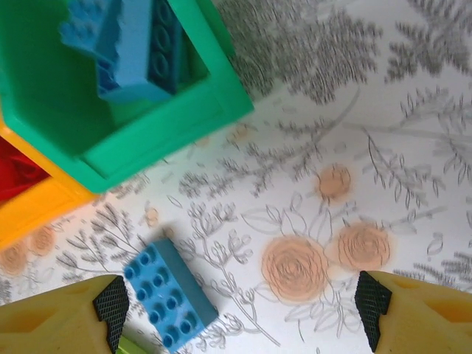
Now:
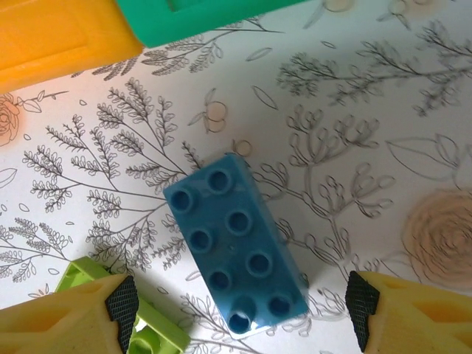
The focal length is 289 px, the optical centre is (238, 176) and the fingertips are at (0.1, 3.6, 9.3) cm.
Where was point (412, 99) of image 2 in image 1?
[249, 188]
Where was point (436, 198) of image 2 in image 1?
[275, 244]
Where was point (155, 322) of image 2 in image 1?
[134, 352]
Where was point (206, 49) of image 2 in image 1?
[141, 179]
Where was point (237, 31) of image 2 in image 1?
[155, 166]
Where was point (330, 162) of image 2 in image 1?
[214, 233]
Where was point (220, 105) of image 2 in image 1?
[153, 210]
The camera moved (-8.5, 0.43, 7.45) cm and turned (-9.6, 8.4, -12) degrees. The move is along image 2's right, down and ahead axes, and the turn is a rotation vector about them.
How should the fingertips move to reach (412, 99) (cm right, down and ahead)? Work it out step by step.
In image 1: (249, 188)
Lens distortion: small
Without the rotation = (249, 188) rotated by (9.6, -8.4, 12) degrees = (209, 137)
Disparity in x = 209 - 412 = -203 px
Pixels from centre = 209 - 238 = -29 px
Depth = (focal length * move right - pixels from centre * move ahead) / disparity = (289 * (-8.5) - (-29) * 7.45) / (-203) = (-2456.5 - (-216.05)) / (-203) = -2240.45 / (-203) = 11.0 cm
Right of the camera = (x - centre x) * depth / focal length = (412 - 238) * 11.0 / 289 = 6.6 cm
Down from the camera = (y - centre y) * depth / focal length = (99 - 176) * 11.0 / 289 = -2.9 cm
Offset = (right, down, depth) - fingertips = (6.6, -2.9, 11.0) - (0.1, 3.6, 9.3) = (6.5, -6.5, 1.7) cm
Between the fingers? no
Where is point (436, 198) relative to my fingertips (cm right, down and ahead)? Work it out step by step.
In image 1: (275, 244)
Lens distortion: small
Without the rotation = (275, 244) rotated by (9.6, -8.4, 12) degrees = (223, 196)
Disparity in x = 223 - 436 = -213 px
Pixels from centre = 223 - 238 = -15 px
Depth = (focal length * move right - pixels from centre * move ahead) / disparity = (289 * (-8.5) - (-15) * 7.45) / (-213) = (-2456.5 - (-111.75)) / (-213) = -2344.75 / (-213) = 11.0 cm
Right of the camera: about 7.7 cm
Down from the camera: about 0.8 cm
Offset = (right, down, depth) - fingertips = (7.7, 0.8, 11.0) - (0.1, 3.6, 9.3) = (7.6, -2.8, 1.7) cm
Between the fingers? no
